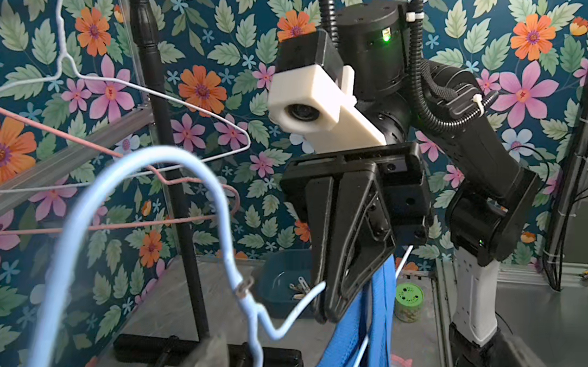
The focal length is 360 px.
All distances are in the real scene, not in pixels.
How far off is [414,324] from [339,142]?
0.739 m

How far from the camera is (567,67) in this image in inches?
27.04

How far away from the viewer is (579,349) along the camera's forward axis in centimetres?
73.4

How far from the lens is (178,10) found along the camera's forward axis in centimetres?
88.6

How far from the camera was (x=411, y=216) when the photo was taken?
0.261m

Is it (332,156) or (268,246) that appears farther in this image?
(268,246)

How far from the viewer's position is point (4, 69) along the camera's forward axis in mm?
669

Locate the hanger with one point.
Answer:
(157, 150)

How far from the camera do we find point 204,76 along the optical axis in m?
0.947

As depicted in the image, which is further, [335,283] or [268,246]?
[268,246]

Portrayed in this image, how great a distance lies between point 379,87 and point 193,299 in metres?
0.600

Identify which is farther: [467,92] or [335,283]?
[467,92]

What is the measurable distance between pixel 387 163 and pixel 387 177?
1.3cm

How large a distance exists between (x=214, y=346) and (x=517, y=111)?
0.884 meters

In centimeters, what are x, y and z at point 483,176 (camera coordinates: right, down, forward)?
(23.4, -0.6, 41.5)

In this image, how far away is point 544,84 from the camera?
2.352 feet

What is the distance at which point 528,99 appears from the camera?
0.743 meters

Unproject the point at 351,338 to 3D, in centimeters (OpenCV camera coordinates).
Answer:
(3.8, 9.0, 23.3)
